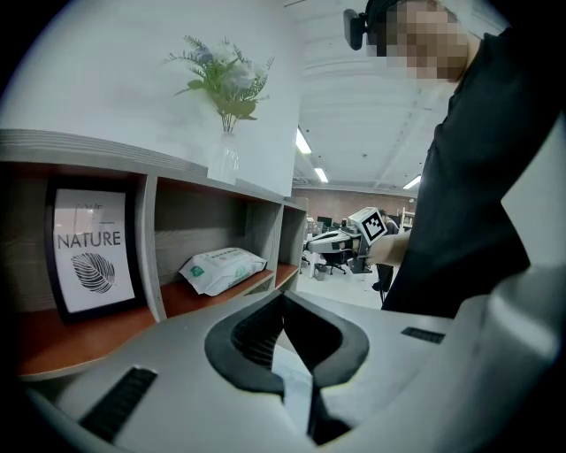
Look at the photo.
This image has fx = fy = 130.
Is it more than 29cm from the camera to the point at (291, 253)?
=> Yes
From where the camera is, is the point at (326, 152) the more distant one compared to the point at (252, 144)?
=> Yes
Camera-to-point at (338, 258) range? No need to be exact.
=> 34cm
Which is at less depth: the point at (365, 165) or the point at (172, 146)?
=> The point at (172, 146)
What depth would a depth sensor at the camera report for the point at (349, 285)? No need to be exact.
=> 236cm
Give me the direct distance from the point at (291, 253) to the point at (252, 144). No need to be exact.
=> 49cm
